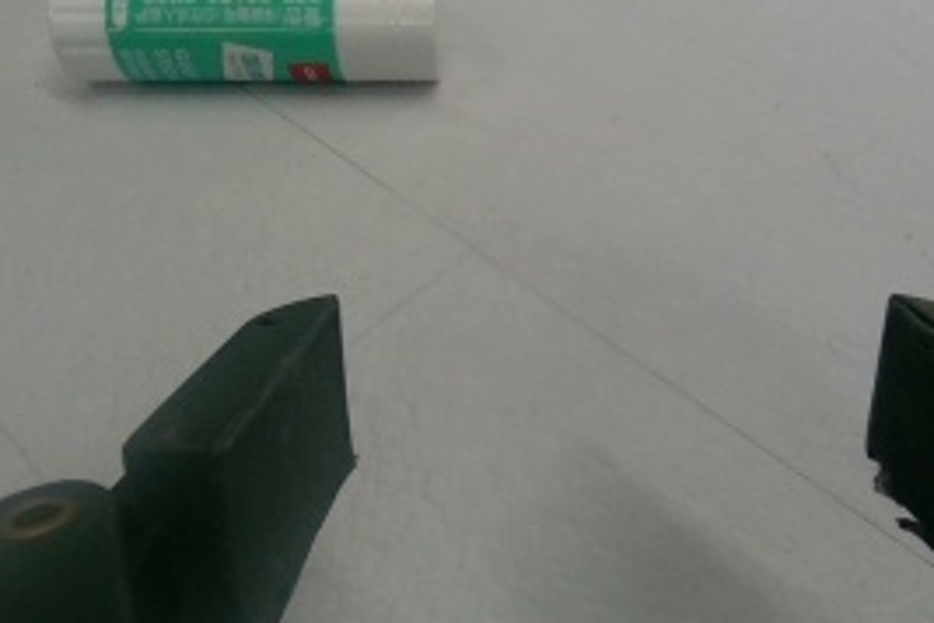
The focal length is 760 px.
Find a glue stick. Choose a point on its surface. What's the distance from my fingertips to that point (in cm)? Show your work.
Where the fingertips would meet: pixel (601, 344), depth ~ 11.2 cm
Glue stick: pixel (243, 29), depth ~ 19.1 cm
Ahead = object depth - fingertip depth = 19.1 - 11.2 = 7.9 cm
Right of the fingertips ~ -8.4 cm
Down from the fingertips ~ -7.5 cm
Total distance = sqrt(ahead**2 + right**2 + down**2) = sqrt(7.9**2 + (-8.4)**2 + (-7.5)**2) = 13.8 cm
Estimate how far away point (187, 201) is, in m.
0.18
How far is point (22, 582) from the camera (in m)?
0.05
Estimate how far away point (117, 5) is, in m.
0.19
